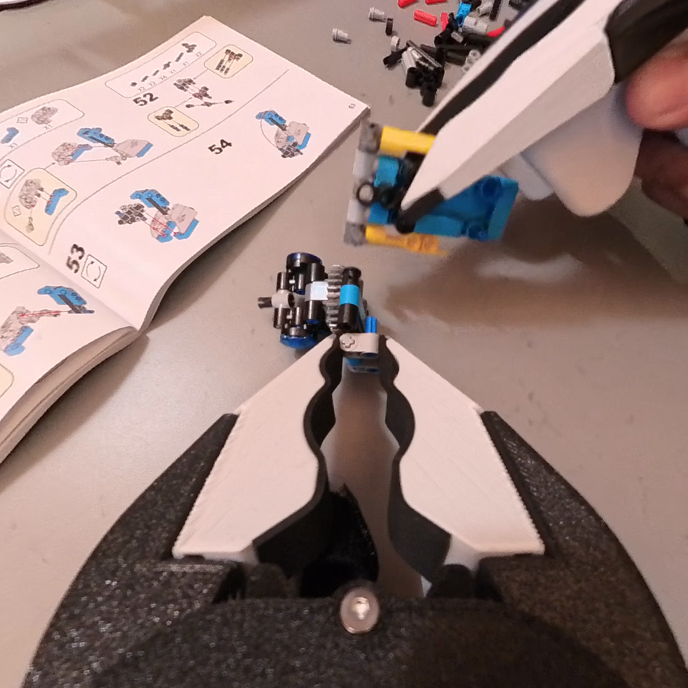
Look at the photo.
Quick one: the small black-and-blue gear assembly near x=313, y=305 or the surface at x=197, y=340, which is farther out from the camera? Farther: the surface at x=197, y=340
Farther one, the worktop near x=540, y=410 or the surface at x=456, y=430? It's the worktop near x=540, y=410.
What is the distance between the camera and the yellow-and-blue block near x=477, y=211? Estimated at 0.143 m.
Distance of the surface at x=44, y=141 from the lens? Depth: 0.194 m.
